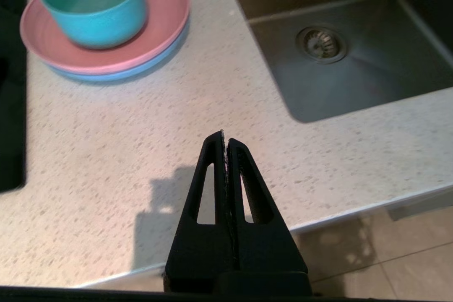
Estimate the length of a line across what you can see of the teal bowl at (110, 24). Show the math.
Actual size ~ 9.2 cm
Opposite edges: (58, 24), (143, 24)
Apparent size = 143 - 58 = 85 px
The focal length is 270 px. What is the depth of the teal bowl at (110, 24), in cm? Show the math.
Depth = focal length * actual size / apparent size = 270 * 9.2 / 85 = 29.2 cm
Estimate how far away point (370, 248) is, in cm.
98.7
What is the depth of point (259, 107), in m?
0.31
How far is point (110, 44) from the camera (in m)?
0.31
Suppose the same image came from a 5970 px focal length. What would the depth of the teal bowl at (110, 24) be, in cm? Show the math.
Depth = focal length * actual size / apparent size = 5970 * 9.2 / 85 = 646.2 cm
